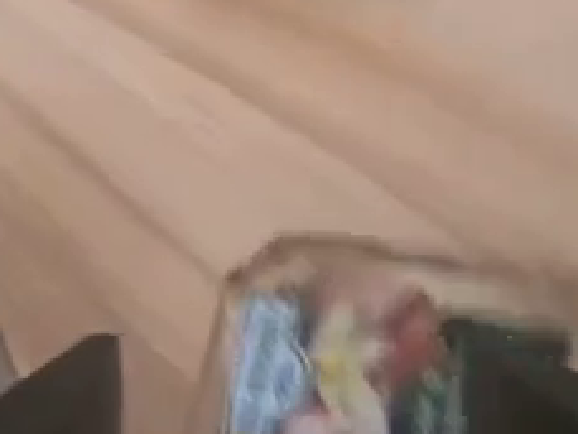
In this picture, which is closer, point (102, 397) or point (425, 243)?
point (102, 397)

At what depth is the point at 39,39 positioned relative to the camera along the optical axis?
0.234 metres

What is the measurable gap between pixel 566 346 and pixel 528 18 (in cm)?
6.8

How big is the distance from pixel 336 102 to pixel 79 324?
85 mm

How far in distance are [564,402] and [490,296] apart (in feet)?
0.266

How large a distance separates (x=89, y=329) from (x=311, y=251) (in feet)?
0.205

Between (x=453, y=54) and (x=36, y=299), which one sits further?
(x=36, y=299)

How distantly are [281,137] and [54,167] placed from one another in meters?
0.068

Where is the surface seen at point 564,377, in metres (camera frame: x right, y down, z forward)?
(0.030, 0.018, 0.093)

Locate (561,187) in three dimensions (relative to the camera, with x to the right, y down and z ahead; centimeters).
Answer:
(5.3, -0.6, 16.4)

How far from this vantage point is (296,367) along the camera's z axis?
178mm

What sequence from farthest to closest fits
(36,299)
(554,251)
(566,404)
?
(36,299)
(554,251)
(566,404)

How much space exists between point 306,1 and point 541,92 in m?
0.061

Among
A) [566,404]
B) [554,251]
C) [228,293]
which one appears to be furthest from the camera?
[228,293]

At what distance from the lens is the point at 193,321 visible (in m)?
0.192

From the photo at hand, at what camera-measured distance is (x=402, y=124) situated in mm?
181

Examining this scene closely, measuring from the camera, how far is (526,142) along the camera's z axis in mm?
169

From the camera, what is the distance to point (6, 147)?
0.753 feet

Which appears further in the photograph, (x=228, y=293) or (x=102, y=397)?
(x=228, y=293)

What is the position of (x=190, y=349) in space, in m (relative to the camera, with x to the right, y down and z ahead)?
(-0.023, 0.031, 0.190)

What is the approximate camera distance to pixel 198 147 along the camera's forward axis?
202mm

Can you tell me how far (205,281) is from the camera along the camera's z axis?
19.2 centimetres

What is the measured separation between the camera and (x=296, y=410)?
0.577ft
